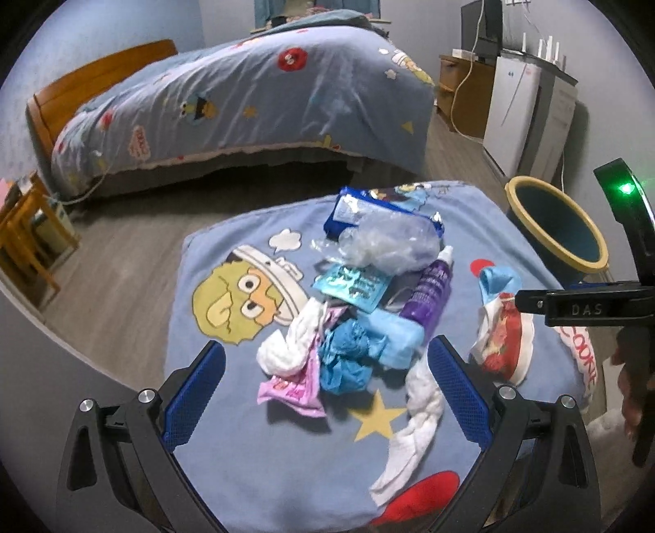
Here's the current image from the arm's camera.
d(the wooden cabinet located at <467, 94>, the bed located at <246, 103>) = 126 cm
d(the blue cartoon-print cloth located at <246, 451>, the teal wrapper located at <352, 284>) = 20 cm
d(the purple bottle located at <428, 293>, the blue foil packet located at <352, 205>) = 14 cm
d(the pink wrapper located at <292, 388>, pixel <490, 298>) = 24 cm
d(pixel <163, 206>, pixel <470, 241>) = 106 cm
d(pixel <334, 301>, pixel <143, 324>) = 57 cm
